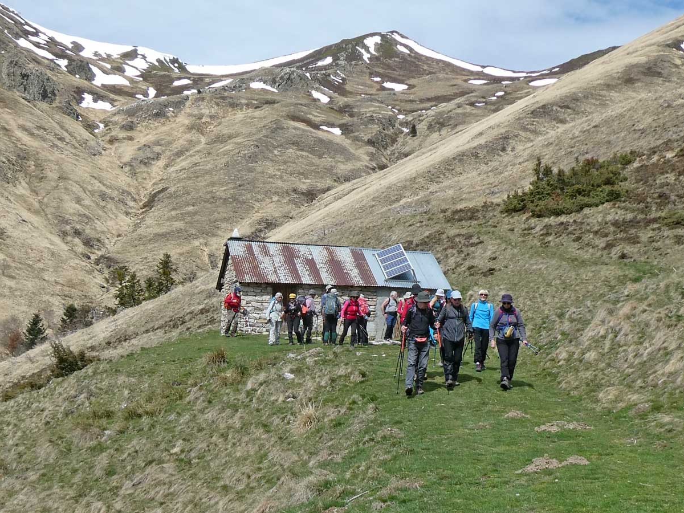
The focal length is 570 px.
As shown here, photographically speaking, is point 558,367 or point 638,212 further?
point 638,212

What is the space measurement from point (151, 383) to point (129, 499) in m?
7.08

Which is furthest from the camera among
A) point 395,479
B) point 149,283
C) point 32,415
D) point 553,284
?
point 149,283

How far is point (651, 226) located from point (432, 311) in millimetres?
17753

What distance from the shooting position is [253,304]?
28.9 m

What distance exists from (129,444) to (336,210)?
44.3 meters

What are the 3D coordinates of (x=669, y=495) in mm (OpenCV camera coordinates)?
(4684, 3420, 8143)

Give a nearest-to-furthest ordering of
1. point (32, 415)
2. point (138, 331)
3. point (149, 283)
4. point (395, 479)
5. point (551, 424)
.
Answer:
1. point (395, 479)
2. point (551, 424)
3. point (32, 415)
4. point (138, 331)
5. point (149, 283)

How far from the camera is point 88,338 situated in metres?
40.9

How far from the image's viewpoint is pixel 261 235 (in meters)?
76.5

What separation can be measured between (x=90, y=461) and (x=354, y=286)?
15574 millimetres

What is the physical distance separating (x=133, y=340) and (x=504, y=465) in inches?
1105

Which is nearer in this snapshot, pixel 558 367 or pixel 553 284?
pixel 558 367

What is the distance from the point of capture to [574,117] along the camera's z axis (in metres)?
73.9

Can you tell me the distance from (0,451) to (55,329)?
42.4m

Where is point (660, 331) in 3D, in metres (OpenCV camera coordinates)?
(8.56, 2.01, 15.28)

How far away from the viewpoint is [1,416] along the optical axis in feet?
73.4

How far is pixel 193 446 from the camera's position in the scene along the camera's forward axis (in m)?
16.1

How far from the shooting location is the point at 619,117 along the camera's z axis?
159 feet

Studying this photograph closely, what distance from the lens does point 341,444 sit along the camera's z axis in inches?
517

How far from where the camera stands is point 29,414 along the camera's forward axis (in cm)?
2134

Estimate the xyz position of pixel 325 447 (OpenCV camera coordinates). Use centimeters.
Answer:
(-38, 447, 1341)

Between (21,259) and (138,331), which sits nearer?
(138,331)
